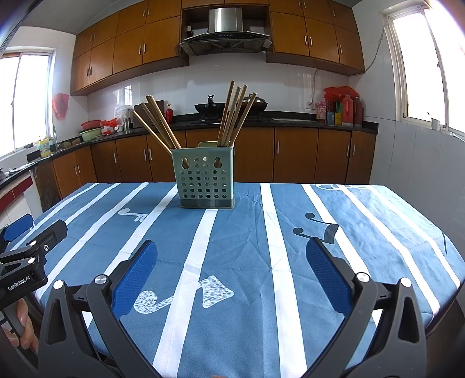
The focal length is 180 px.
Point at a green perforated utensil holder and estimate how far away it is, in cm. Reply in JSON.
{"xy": [204, 169], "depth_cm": 36.6}
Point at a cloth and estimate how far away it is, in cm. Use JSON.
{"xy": [231, 301], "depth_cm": 19.1}
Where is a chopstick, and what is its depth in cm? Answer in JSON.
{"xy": [218, 143], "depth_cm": 34.2}
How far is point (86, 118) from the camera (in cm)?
179.1
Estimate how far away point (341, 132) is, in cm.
137.1
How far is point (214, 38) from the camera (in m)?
1.19
